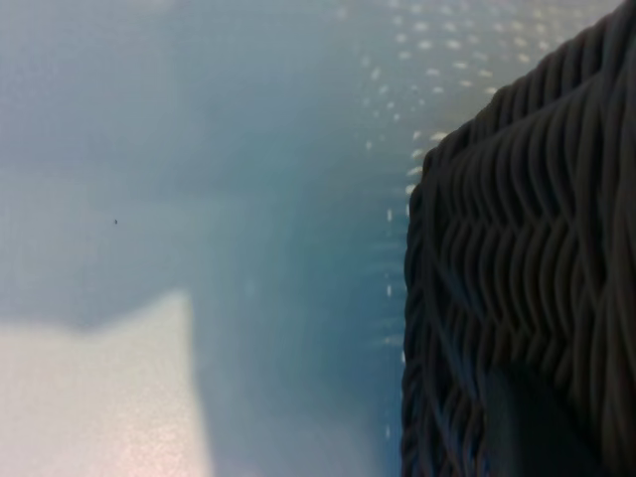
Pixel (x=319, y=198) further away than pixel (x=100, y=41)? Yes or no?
Yes.
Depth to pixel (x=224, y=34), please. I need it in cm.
14.3cm.
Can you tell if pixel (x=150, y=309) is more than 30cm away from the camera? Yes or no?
No.
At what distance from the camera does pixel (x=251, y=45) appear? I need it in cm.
14.7cm.
